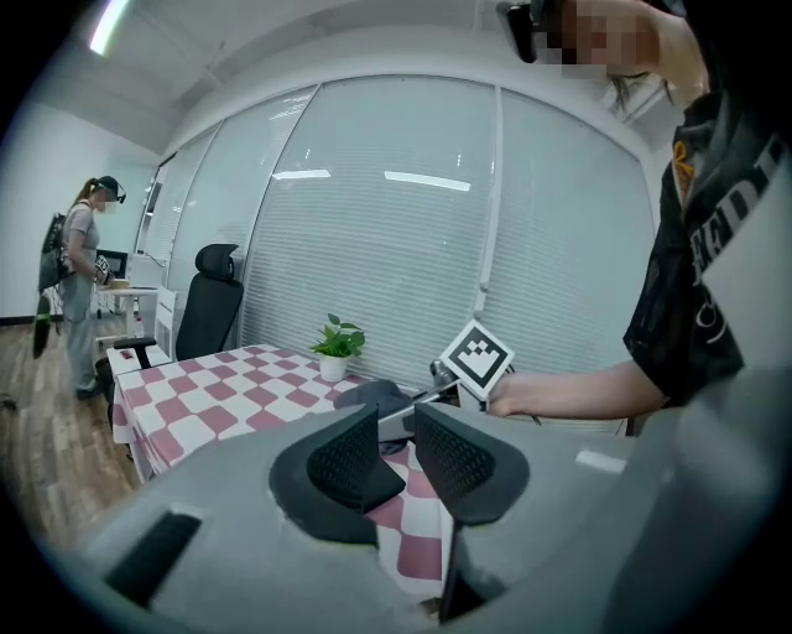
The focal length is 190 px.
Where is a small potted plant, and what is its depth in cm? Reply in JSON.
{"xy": [344, 339], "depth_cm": 62.5}
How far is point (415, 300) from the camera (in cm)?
70.7
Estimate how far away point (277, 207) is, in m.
0.780
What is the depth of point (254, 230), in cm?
78.9
